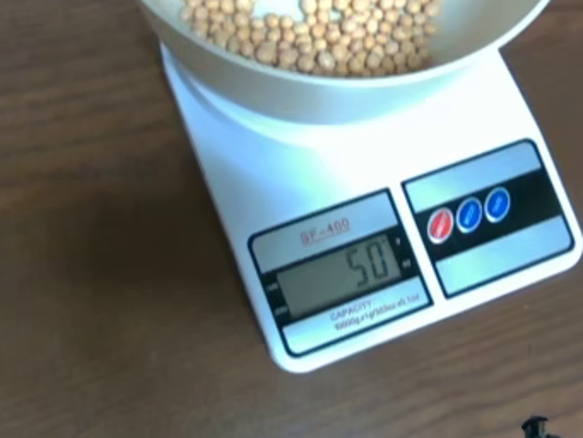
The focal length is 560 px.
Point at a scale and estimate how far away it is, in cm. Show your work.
Pixel: (395, 216)
Edges: (220, 216), (524, 102)
Size in pixels = sqrt((524 - 220)^2 + (216 - 102)^2) = 325 px
Real size ≈ 15.1 cm
Distance = focal length * real size / size in pixels = 560 * 15.1 / 325 = 26.0 cm
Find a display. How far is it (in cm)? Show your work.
Pixel: (354, 269)
Edges: (285, 296), (393, 255)
Size in pixels = sqrt((393 - 285)^2 + (296 - 255)^2) = 116 px
Real size ≈ 5.1 cm
Distance = focal length * real size / size in pixels = 560 * 5.1 / 116 = 24.6 cm
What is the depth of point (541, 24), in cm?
29.3
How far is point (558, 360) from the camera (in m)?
0.252
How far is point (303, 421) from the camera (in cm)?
24.1
